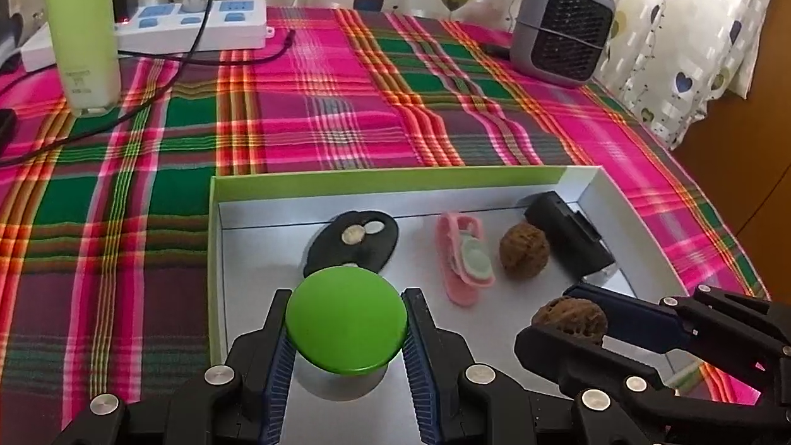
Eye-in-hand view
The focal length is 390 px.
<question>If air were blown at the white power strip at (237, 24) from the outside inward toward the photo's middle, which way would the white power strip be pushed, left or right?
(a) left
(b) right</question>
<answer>(b) right</answer>
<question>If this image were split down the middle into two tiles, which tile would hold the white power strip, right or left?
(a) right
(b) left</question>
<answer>(b) left</answer>
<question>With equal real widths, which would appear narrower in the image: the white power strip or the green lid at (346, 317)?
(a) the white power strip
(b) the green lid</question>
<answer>(a) the white power strip</answer>
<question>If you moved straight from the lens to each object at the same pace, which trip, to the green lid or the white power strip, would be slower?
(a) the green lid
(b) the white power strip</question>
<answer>(b) the white power strip</answer>
